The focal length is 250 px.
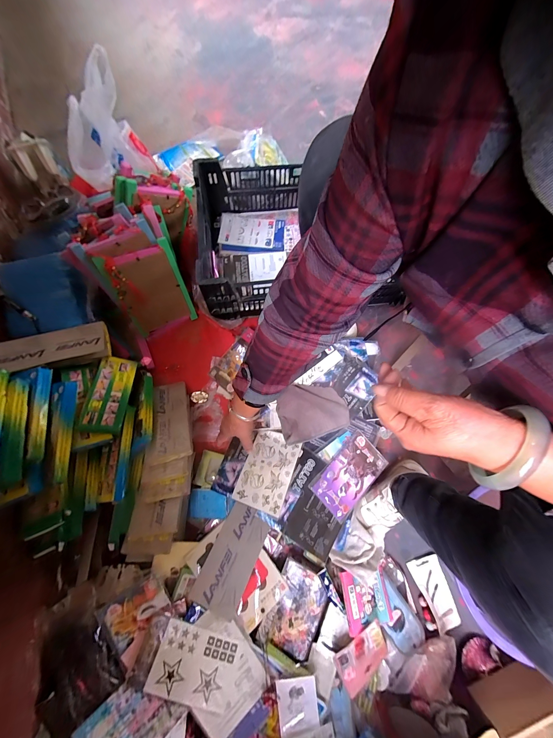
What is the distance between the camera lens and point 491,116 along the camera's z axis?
0.409ft

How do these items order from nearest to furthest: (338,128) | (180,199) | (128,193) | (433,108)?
(433,108) < (338,128) < (128,193) < (180,199)

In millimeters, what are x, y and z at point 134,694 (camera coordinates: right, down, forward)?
(-229, 525, 409)

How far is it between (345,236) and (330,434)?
1.489 ft

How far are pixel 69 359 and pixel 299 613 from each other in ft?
2.250

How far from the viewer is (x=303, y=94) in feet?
3.617

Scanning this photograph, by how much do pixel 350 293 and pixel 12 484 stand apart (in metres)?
0.591

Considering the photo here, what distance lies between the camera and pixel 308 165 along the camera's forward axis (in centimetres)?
32.1

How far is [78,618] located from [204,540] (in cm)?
22.4

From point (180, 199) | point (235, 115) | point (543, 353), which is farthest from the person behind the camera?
point (235, 115)

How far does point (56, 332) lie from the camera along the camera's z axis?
569 mm

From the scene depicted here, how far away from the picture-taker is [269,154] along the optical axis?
78.9 centimetres

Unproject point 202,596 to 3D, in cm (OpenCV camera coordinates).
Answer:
(-13.4, 41.2, 45.8)

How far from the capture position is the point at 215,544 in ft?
1.653

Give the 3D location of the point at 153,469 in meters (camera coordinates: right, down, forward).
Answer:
(-0.246, 0.200, 0.506)

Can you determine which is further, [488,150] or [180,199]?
[180,199]

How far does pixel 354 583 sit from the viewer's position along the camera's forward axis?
19.05 inches

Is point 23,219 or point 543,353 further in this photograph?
point 23,219

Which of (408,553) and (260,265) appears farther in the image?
(260,265)

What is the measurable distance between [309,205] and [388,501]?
21.95 inches

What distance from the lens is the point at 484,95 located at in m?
0.122

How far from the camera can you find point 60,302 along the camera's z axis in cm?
58.5

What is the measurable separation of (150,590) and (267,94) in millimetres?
1703
